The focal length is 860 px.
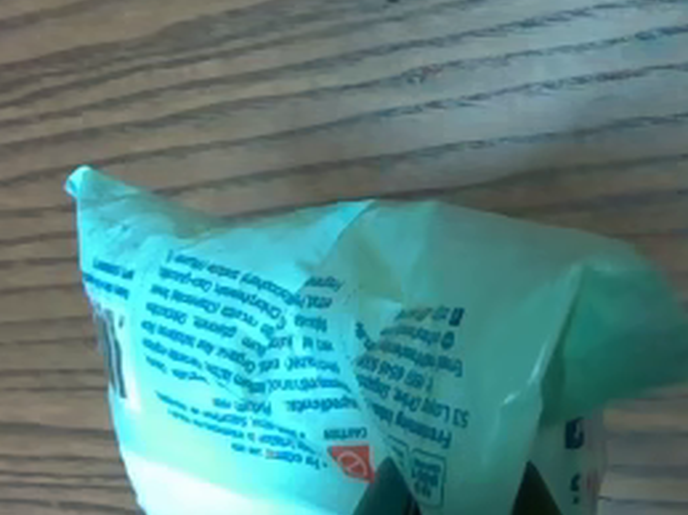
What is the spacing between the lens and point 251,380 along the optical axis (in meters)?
0.106

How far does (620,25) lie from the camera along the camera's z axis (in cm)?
19.7

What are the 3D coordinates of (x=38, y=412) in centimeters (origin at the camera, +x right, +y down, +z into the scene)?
(-8.4, 4.3, 25.9)

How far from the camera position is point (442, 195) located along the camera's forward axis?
0.707 feet

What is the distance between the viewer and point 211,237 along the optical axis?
0.396 ft

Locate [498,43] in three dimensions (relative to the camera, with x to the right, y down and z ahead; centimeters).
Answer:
(3.8, -5.3, 20.6)

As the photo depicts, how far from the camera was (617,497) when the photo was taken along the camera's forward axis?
212mm

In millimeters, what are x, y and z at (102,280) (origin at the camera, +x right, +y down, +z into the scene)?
(-35, 3, 133)

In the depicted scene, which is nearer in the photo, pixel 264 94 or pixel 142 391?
pixel 142 391

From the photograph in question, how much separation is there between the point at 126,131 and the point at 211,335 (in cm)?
14.2

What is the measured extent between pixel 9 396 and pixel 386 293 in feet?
0.653

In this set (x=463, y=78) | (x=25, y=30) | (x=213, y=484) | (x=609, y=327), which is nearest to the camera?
(x=609, y=327)

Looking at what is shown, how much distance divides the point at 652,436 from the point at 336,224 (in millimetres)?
135

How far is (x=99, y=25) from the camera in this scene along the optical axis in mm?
238

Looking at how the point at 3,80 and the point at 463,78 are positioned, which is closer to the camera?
the point at 463,78

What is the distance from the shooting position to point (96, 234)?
0.460 feet

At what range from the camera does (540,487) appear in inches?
3.30

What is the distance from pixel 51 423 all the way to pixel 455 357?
0.203 metres

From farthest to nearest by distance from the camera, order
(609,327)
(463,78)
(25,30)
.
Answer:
(25,30) > (463,78) > (609,327)

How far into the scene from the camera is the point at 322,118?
223mm

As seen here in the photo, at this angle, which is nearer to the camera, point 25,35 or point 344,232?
point 344,232

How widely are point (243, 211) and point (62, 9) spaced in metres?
0.075

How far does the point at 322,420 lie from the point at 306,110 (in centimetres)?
13.7
